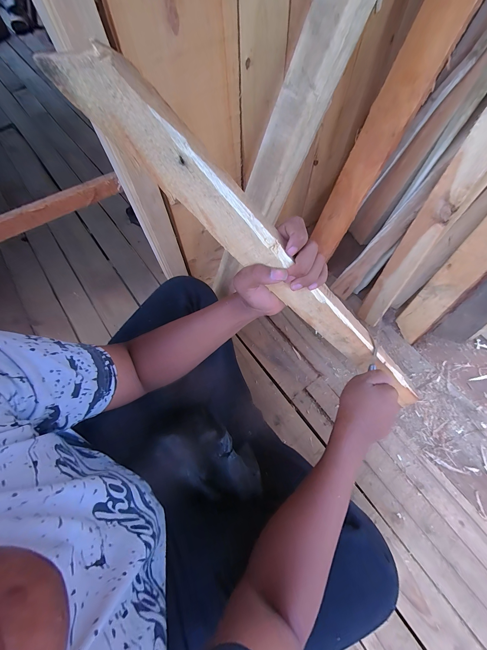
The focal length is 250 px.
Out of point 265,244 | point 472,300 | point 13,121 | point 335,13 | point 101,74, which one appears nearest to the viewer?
point 101,74

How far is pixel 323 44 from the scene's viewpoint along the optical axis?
36.7 cm

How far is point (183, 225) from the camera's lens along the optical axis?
56.7cm

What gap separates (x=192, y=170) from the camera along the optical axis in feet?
0.677

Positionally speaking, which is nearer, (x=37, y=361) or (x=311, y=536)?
(x=37, y=361)

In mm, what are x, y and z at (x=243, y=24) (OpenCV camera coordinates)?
(0, -449, 373)

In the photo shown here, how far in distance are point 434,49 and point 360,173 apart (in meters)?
0.203

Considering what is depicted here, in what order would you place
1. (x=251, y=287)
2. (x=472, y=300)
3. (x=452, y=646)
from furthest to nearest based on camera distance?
(x=472, y=300) → (x=452, y=646) → (x=251, y=287)

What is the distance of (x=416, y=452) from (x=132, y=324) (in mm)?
707

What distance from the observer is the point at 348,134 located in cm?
64.8

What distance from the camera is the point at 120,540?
245 millimetres

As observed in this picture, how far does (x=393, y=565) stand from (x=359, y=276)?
2.074ft

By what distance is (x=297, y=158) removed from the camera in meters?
0.441

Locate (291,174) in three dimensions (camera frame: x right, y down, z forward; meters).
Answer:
(0.089, -0.280, 0.463)

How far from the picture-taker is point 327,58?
1.204 feet

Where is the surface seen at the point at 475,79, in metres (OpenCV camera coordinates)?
(0.492, -0.521, 0.528)

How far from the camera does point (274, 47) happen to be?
0.417 meters

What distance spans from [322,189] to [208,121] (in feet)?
1.459

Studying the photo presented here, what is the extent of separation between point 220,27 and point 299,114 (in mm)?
158

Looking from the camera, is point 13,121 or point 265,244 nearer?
point 265,244

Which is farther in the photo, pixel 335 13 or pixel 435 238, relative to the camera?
pixel 435 238

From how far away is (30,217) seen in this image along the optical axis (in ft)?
1.540

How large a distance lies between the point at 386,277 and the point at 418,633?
28.41 inches
